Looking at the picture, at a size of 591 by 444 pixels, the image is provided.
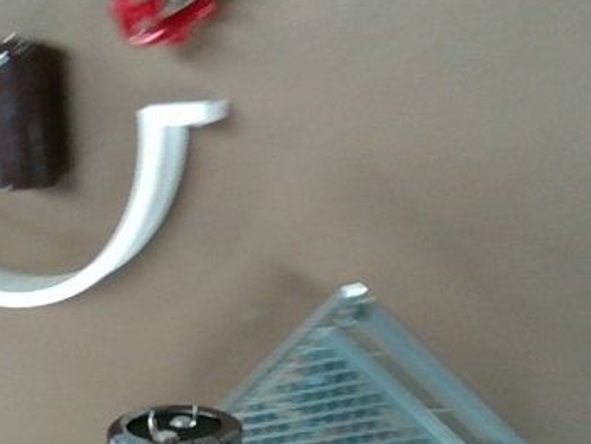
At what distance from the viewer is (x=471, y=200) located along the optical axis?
10.25 inches

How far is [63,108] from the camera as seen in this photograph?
0.934 feet

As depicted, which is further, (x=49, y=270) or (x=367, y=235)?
(x=49, y=270)

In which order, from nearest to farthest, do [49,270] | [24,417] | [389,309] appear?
[389,309]
[49,270]
[24,417]

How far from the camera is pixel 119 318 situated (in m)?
0.302

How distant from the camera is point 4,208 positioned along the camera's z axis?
302mm

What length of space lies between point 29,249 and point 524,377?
8.97 inches

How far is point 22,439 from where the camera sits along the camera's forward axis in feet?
1.081

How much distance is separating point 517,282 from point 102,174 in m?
0.180

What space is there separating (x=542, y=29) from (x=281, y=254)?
127 mm

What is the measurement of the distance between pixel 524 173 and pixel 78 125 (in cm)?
18.4

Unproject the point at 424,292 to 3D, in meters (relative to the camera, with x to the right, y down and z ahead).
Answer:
(0.052, 0.029, 0.272)

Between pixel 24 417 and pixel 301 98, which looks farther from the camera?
pixel 24 417

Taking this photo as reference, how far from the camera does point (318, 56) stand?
260mm

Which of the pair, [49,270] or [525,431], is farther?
[49,270]

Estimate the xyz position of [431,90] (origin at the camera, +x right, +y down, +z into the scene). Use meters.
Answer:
(0.050, -0.048, 0.255)

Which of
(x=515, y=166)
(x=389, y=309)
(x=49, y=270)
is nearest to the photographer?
(x=515, y=166)

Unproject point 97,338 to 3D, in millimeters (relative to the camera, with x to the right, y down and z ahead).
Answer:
(-96, 56, 307)

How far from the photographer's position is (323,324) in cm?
26.0

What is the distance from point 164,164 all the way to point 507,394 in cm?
16.8

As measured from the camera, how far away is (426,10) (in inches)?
9.80

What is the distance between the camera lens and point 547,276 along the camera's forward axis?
0.261 meters

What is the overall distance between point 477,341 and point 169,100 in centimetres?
16.1
